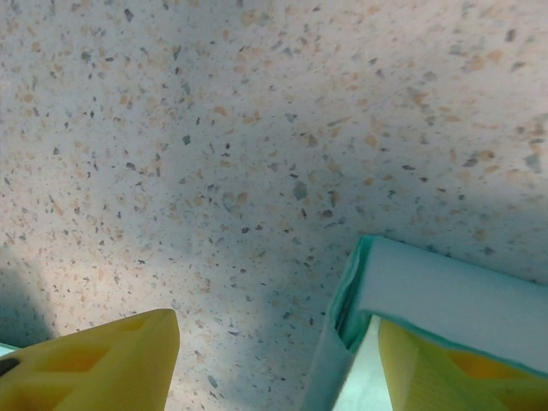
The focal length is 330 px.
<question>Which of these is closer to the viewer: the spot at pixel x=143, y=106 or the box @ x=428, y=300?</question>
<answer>The box @ x=428, y=300</answer>
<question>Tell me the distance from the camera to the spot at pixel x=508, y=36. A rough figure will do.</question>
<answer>Approximately 68 millimeters</answer>
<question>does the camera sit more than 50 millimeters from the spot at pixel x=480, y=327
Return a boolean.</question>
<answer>True</answer>
